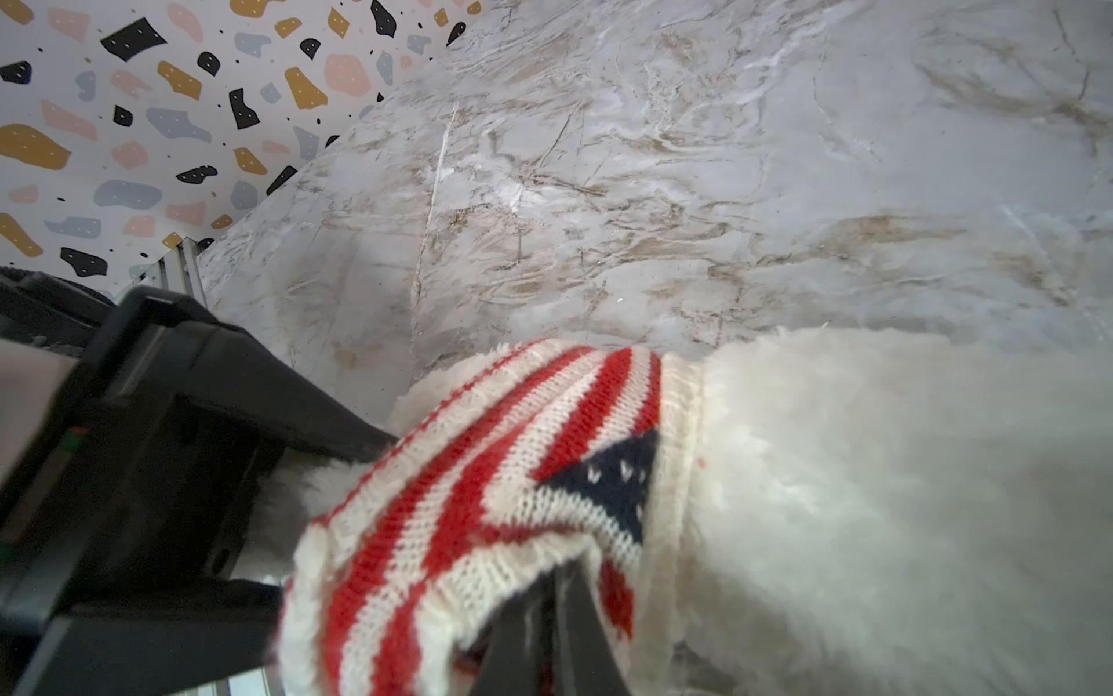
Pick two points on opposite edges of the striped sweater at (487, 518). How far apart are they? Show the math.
Actual size ~ 8.5 cm
Edges: (322, 518), (680, 518)
Size in the image = 680 - 322 = 358 px
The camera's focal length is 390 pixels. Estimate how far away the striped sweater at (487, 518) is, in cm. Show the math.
Distance = focal length * actual size / size in the image = 390 * 8.5 / 358 = 9.3 cm
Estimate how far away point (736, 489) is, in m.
0.092
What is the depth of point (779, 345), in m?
0.107
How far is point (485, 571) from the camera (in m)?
0.074
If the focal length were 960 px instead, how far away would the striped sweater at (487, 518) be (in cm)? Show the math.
Distance = focal length * actual size / size in the image = 960 * 8.5 / 358 = 22.8 cm
